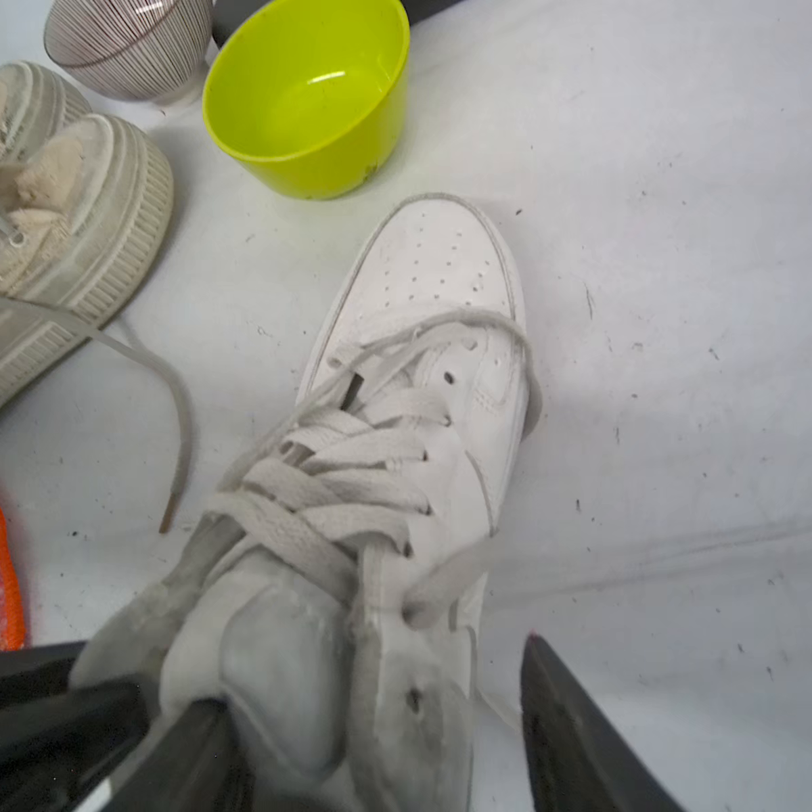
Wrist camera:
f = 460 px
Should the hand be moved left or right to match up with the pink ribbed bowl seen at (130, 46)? Left.
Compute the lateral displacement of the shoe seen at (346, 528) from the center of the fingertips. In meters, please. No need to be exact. 0.01 meters left.
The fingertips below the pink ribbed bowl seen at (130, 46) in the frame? Yes.
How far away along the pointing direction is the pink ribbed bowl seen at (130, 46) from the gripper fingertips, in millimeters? 283 millimeters.
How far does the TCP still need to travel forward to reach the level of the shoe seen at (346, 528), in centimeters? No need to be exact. 2 centimeters.
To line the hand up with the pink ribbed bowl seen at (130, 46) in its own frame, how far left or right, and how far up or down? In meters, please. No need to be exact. 0.16 meters left, 0.15 meters up.
